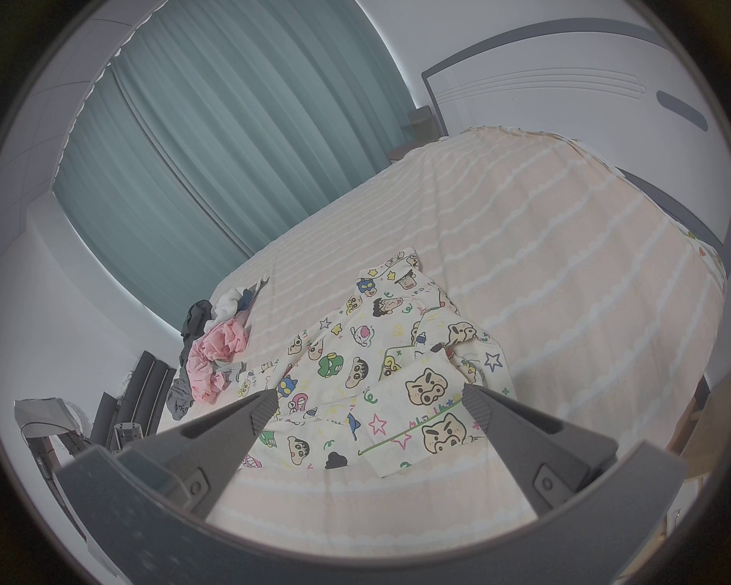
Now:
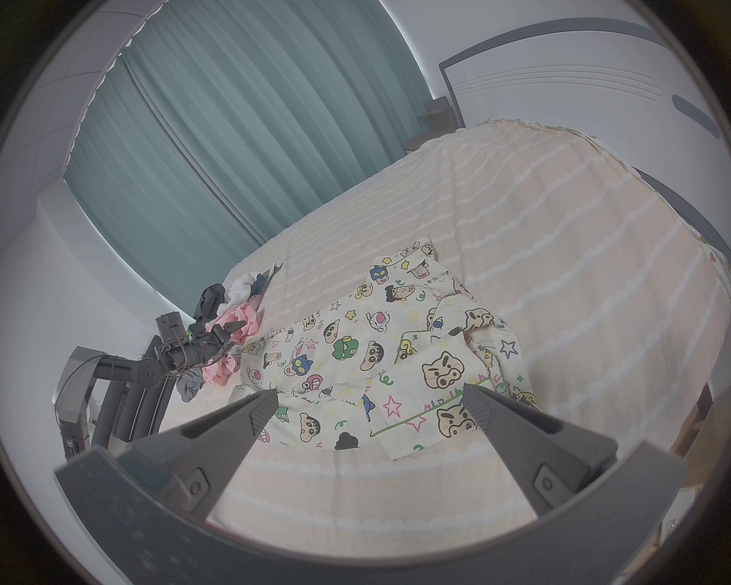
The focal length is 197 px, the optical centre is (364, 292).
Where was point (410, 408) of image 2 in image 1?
[396, 425]
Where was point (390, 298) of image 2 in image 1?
[376, 312]
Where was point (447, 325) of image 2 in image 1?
[430, 340]
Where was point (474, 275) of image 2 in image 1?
[457, 287]
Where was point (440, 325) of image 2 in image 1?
[423, 340]
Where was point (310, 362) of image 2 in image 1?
[294, 382]
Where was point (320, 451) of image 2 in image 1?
[311, 471]
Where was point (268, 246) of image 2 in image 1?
[255, 260]
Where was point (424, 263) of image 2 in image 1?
[411, 273]
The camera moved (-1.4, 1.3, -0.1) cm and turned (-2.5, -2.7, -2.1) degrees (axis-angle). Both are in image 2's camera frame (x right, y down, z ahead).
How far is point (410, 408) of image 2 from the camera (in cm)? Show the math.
Match in image 1: (396, 425)
Lens distortion: too large to triangulate
Estimated depth ~ 21.5 cm
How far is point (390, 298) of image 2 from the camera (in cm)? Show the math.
Match in image 1: (376, 312)
Lens distortion: small
Corrected for the turn = (376, 312) rotated by (2.5, 2.7, 2.1) degrees = (385, 304)
Shift in y = 304 - 298 = 6 px, too small to triangulate
Estimated depth ~ 36.9 cm
